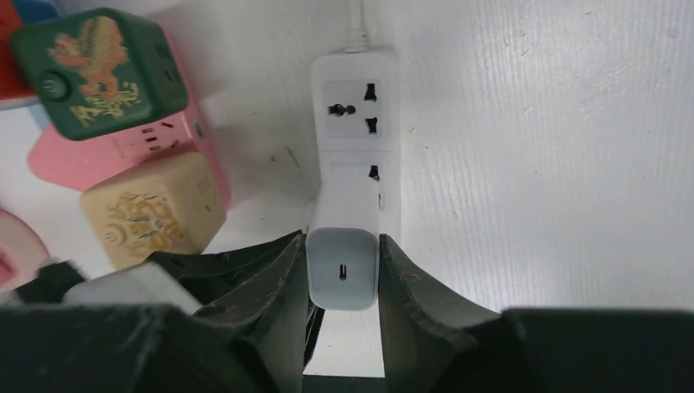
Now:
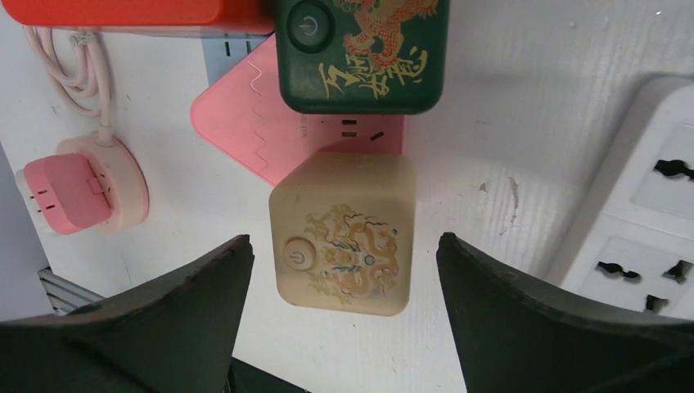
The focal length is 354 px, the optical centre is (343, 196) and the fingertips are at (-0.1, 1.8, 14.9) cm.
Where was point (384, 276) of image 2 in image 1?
[174, 232]
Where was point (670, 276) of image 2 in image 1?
[372, 177]
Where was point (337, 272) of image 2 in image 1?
[143, 239]
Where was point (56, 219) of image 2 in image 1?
out of view
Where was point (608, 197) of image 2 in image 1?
[317, 138]
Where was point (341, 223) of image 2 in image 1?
[130, 204]
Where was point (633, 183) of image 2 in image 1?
[323, 125]
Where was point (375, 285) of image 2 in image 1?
[171, 240]
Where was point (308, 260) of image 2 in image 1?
[119, 237]
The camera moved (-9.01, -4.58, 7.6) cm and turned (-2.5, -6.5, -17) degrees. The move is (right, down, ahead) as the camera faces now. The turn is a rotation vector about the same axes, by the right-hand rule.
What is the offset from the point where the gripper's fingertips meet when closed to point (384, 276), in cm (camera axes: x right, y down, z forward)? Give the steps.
In image 1: (174, 232)
Lens distortion: small
Without the rotation = (174, 232) rotated by (2.5, 6.5, 17) degrees = (220, 173)
Parallax in x = 220 - 384 = -164 px
Pixels from centre = 220 - 343 = -123 px
Depth = (focal length * move right - pixels from centre * move ahead) / parallax = (354 * (-9.01) - (-123) * 7.6) / (-164) = (-3189.54 - (-934.8)) / (-164) = -2254.74 / (-164) = 13.7 cm
Right of the camera = (x - centre x) * depth / focal length = (384 - 343) * 13.7 / 354 = 1.6 cm
Down from the camera = (y - centre y) * depth / focal length = (276 - 196) * 13.7 / 354 = 3.1 cm
From the fingertips = (right, down, depth) - fingertips = (1.6, 3.1, 13.7) - (-0.1, 1.8, 14.9) = (1.7, 1.3, -1.2) cm
Between the fingers? yes
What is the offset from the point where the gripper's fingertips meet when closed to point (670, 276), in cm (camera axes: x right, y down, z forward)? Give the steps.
In image 1: (372, 177)
Lens distortion: small
Without the rotation = (372, 177) rotated by (2.5, 6.5, 17) degrees = (419, 177)
Parallax in x = 419 - 670 = -251 px
Pixels from centre = 419 - 343 = 76 px
Depth = (focal length * move right - pixels from centre * move ahead) / parallax = (354 * (-9.01) - 76 * 7.6) / (-251) = (-3189.54 - 577.6) / (-251) = -3767.14 / (-251) = 15.0 cm
Right of the camera: about 14.2 cm
Down from the camera: about 3.5 cm
From the fingertips = (right, down, depth) - fingertips = (14.2, 3.5, 15.0) - (-0.1, 1.8, 14.9) = (14.3, 1.7, 0.1) cm
Between the fingers? no
